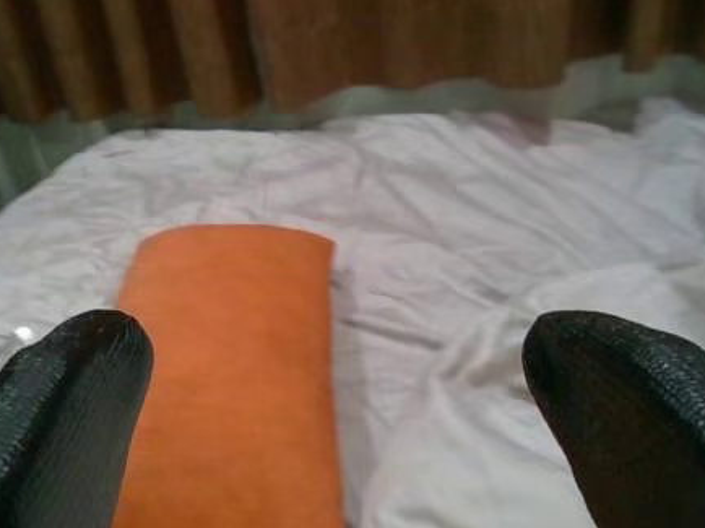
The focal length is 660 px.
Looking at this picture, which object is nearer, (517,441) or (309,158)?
(517,441)

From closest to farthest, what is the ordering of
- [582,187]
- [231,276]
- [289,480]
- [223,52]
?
[289,480], [231,276], [582,187], [223,52]

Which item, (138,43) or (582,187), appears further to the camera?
(138,43)

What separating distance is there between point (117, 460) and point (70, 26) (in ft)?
4.016

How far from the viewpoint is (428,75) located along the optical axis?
3.659 ft

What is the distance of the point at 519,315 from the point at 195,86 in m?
0.826

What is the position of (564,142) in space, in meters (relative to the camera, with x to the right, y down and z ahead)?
(0.322, -0.185, 1.042)

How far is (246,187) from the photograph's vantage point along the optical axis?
0.993 metres

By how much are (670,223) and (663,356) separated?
0.793 metres

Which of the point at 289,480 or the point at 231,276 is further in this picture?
the point at 231,276

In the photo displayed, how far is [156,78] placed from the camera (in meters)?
1.170

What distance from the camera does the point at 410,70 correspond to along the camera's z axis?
1.107m

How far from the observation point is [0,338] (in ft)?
2.276

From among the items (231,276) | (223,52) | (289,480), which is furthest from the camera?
(223,52)

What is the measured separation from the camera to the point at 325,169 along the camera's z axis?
3.357 ft

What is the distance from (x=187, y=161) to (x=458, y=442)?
856 millimetres

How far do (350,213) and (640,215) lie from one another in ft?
1.173

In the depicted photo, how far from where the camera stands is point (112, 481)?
0.270 ft

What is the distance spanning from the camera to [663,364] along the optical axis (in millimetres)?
78

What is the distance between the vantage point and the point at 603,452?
0.282ft

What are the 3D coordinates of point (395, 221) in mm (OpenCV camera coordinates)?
(54, -54, 867)

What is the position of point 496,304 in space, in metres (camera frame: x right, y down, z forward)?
(0.143, 0.042, 0.675)

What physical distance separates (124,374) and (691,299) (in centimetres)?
50.5
